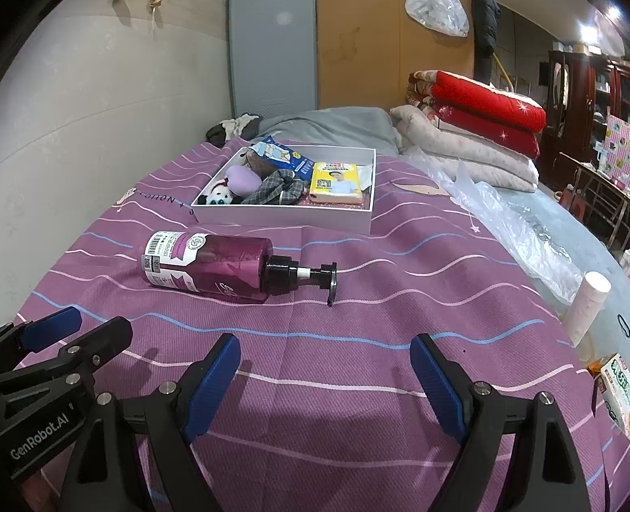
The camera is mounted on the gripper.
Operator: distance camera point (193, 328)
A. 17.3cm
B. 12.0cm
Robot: A
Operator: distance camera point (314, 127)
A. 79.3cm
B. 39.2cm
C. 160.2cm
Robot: A
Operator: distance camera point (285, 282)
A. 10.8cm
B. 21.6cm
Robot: B
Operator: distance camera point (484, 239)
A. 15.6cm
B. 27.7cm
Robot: B
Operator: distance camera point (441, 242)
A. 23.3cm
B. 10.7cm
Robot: A
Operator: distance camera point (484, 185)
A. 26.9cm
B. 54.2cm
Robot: B
